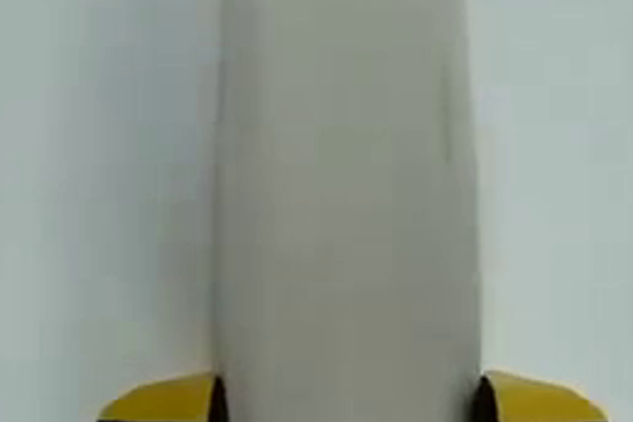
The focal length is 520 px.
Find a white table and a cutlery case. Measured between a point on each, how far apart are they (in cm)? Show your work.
White table: at (20, 67), depth ≈ 12.8 cm
Cutlery case: at (344, 116), depth ≈ 11.9 cm
Gap in the image plane ≈ 9.4 cm
Depth gap = 12.8 − 11.9 = 0.9 cm
Total distance = √(gap in the image plane² + depth gap²) = √(9.4² + 0.9²) = 9.4 cm
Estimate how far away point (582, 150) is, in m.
0.142
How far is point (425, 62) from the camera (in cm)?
12.6
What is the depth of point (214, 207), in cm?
12.5
